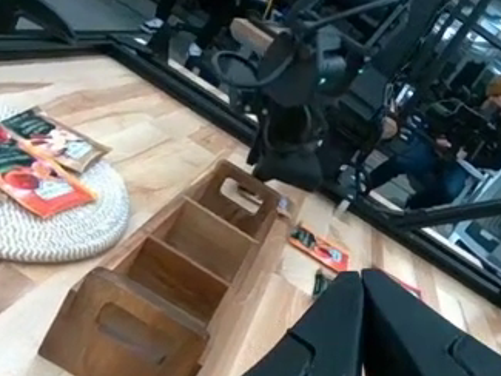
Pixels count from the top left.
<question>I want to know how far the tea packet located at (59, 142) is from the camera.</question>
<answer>About 42.4 centimetres</answer>
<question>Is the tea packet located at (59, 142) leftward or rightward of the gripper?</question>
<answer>Left</answer>
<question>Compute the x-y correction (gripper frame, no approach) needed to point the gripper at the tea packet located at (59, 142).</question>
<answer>Left by 23.2 centimetres, then down by 3.6 centimetres</answer>
